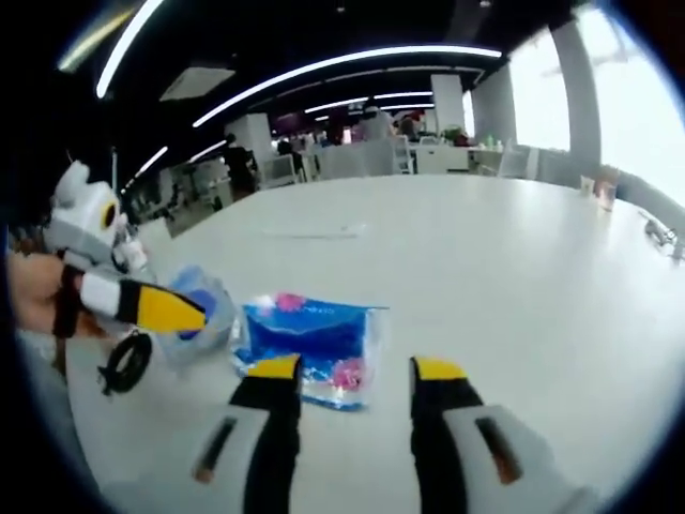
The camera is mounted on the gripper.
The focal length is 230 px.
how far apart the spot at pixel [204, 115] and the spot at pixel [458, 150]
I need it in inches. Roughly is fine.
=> 205 inches.
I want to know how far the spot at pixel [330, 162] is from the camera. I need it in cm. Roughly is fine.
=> 127 centimeters.
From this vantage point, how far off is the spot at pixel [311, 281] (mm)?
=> 292 millimeters.
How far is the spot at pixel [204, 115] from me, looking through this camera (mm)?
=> 3453 millimeters.
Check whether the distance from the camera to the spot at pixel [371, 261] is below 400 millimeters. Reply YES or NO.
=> YES.
